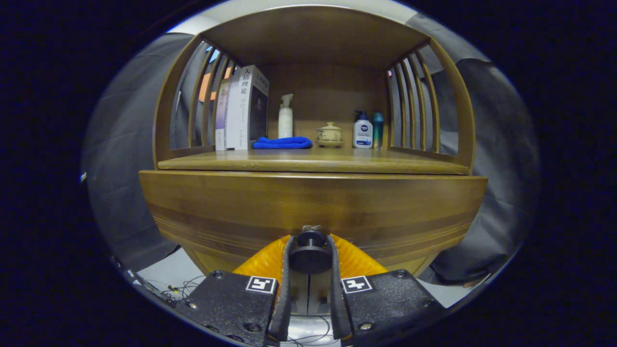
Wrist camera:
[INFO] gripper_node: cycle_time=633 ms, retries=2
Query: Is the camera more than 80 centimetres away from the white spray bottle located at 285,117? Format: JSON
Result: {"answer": false}
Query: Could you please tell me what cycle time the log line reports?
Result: The log line reports a cycle time of 633 ms.
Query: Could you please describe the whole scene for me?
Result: A wooden unit with slatted sides holds upright books on the left, a blue cloth-like item, a white pump bottle, a small lidded pot, and two more bottles on the right. In the foreground is a gripper with dark and orange parts and two black-and-white square markers. Dark grey sheeting hangs around the unit, and the fisheye image is surrounded by black.
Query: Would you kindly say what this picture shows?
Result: It shows a fisheye view of a gripper in front of a wooden shelf holding books, bottles, a blue cloth-like item and a small lidded pot.
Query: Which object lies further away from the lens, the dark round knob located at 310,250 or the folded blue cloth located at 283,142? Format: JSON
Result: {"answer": "folded blue cloth"}
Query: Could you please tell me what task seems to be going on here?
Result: The gripper is facing a wooden shelf of household items, perhaps to pick up or arrange something, though it isn't holding anything visible yet.
